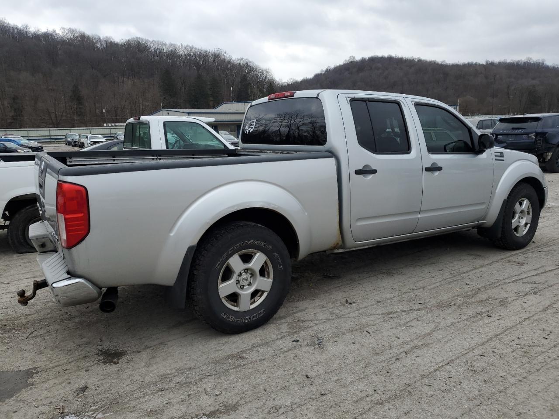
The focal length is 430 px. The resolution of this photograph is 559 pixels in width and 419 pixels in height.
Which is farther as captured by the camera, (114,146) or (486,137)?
(114,146)

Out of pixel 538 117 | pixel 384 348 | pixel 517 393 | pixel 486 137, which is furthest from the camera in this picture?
pixel 538 117

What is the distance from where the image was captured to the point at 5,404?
2559 mm

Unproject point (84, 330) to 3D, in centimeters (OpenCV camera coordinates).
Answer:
(-161, 99, 350)

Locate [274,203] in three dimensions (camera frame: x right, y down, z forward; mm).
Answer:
(-36, -50, 3328)

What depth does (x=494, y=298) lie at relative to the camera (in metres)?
3.92

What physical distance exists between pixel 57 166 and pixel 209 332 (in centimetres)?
167

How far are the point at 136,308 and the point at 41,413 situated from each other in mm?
1484

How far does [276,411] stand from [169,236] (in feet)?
4.31

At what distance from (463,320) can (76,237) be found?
3.00 metres

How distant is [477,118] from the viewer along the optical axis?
41.2 metres

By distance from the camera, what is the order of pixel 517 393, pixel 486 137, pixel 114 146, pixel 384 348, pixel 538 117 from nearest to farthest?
pixel 517 393 < pixel 384 348 < pixel 486 137 < pixel 114 146 < pixel 538 117

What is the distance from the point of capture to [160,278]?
2984mm

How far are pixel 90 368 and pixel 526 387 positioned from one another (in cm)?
285

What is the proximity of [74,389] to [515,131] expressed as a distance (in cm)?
1470

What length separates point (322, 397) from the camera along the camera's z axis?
256 centimetres

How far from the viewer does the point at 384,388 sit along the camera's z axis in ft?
8.63

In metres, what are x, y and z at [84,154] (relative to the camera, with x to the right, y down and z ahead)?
(-2.04, -0.58, 4.44)

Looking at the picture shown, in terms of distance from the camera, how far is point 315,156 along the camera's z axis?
3623mm

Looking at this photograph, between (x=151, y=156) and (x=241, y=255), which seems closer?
(x=241, y=255)

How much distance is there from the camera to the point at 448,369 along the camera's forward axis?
2816 mm

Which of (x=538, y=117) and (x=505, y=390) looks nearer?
(x=505, y=390)

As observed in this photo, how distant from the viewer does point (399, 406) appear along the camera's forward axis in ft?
8.09
